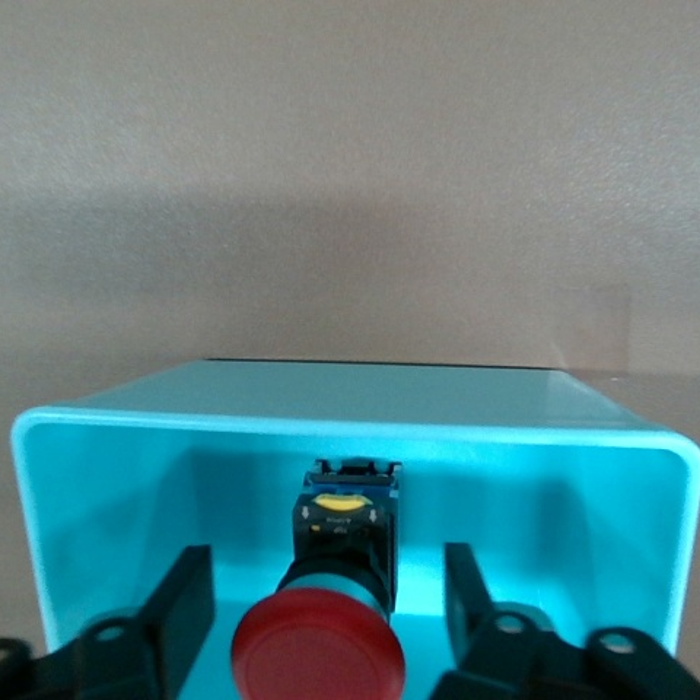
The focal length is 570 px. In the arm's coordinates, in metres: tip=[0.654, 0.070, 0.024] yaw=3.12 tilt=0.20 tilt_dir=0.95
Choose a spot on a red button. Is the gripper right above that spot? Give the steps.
Red button: pixel (320, 662)
Where the gripper would land: (346, 508)
Offset right in the image ≈ 0.007 m, ignoring height (the point only appears left of the landing spot because of the viewpoint)
Offset up in the image ≈ 0.012 m, ignoring height (the point only appears below the landing spot because of the viewpoint)
Image right, in the arm's axes = (cos(yaw), sin(yaw)) = (cos(3.12), sin(3.12)) = (-1.000, 0.022)
Image up, in the arm's axes = (-sin(yaw), cos(yaw)) = (-0.022, -1.000)
Move = offset right · image right + offset up · image up = 0.007 · (-1.000, 0.022) + 0.012 · (-0.022, -1.000) = (-0.007, -0.012) m
Goal = tip + move = (0.654, 0.070) + (-0.007, -0.012) = (0.647, 0.058) m
Length of the move = √((-0.007)² + (-0.012)²) = 0.014 m
Lined up (within 0.02 m)? 0.014 < 0.02, so yes
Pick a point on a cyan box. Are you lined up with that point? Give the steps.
Cyan box: pixel (331, 425)
Where the gripper would land: (346, 508)
Offset right in the image ≈ 0.008 m, ignoring height (the point only appears left of the landing spot because of the viewpoint)
Offset up in the image ≈ 0.059 m
Image right, in the arm's axes = (cos(yaw), sin(yaw)) = (cos(3.12), sin(3.12)) = (-1.000, 0.022)
Image up, in the arm's axes = (-sin(yaw), cos(yaw)) = (-0.022, -1.000)
Move = offset right · image right + offset up · image up = 0.008 · (-1.000, 0.022) + 0.059 · (-0.022, -1.000) = (-0.009, -0.059) m
Goal = tip + move = (0.654, 0.070) + (-0.009, -0.059) = (0.645, 0.011) m
Length of the move = √((-0.009)² + (-0.059)²) = 0.060 m
Lined up (within 0.02 m)? 0.060 ≥ 0.02, so no
